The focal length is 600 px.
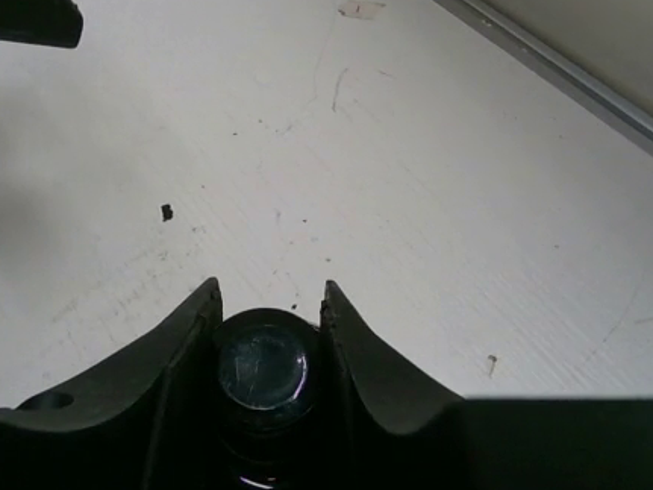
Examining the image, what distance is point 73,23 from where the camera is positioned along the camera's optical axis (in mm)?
203

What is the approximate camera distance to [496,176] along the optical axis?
0.332 m

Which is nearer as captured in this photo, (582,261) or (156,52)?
(582,261)

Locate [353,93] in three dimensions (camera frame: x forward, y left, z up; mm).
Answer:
(365, -17, 94)

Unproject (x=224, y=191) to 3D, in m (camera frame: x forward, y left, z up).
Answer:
(0.316, 0.055, 0.029)

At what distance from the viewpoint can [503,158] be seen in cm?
34.1

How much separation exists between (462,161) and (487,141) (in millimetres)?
23

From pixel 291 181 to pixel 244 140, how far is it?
0.041 metres

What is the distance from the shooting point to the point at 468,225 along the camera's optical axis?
0.313 metres

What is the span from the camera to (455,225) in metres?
0.312

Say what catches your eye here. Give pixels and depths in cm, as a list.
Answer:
- black-capped bottle (265, 364): 11.2 cm

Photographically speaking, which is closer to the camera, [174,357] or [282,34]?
[174,357]

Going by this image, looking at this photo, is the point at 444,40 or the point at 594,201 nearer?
the point at 594,201

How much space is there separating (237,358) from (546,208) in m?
0.251

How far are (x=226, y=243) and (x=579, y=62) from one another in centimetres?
29.1

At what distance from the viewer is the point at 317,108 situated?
35.6cm

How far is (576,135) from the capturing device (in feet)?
1.160

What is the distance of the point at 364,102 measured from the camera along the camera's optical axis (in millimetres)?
361
